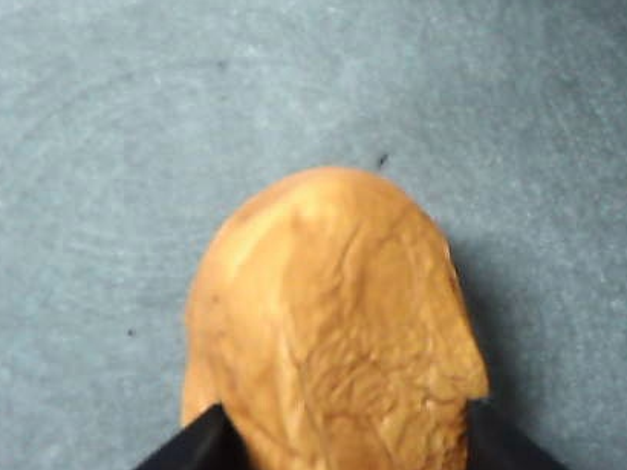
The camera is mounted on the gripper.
* **the spot at pixel (x=51, y=39) depth from viewpoint (centimetres):** 19.4
* **viewer distance to the spot at pixel (x=191, y=311) (centimetres):** 12.5
* **measured depth of the spot at pixel (x=571, y=117) (centimetres):** 17.1
